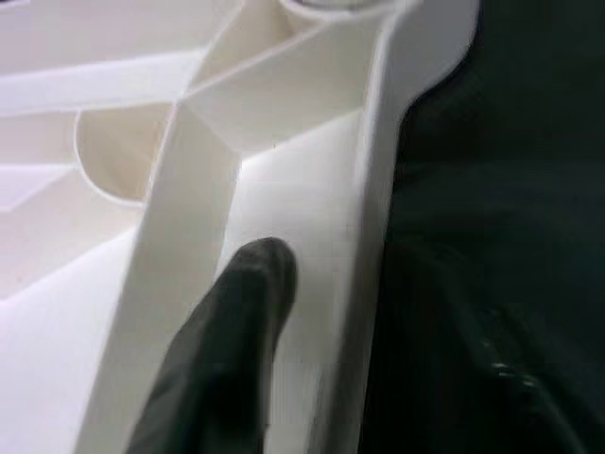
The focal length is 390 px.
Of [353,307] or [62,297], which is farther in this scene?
[62,297]

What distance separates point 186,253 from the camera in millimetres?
114

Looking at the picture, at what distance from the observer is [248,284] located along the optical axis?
7.8 centimetres

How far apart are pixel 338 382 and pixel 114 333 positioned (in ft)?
0.202

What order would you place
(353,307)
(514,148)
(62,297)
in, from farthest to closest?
(62,297) → (514,148) → (353,307)

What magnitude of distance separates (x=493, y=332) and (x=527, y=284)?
3.1cm

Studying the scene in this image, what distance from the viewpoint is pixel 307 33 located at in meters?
0.091

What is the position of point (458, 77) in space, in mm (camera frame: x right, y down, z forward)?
(43, -42, 109)

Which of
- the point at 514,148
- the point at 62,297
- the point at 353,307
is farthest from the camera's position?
the point at 62,297

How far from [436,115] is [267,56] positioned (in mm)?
49

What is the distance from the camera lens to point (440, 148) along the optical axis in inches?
4.17

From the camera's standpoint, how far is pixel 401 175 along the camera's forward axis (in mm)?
110

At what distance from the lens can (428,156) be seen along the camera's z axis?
0.351 feet

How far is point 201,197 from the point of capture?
0.394 ft

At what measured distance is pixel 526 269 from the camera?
3.40 inches

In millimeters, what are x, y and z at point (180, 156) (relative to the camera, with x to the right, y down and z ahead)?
(-37, -20, 113)

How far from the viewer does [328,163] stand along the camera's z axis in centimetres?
11.8

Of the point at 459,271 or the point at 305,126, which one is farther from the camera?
the point at 305,126

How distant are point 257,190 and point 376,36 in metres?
0.061

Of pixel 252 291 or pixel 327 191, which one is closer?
pixel 252 291

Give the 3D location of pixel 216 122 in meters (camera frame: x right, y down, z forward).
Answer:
(-0.028, -0.032, 0.120)
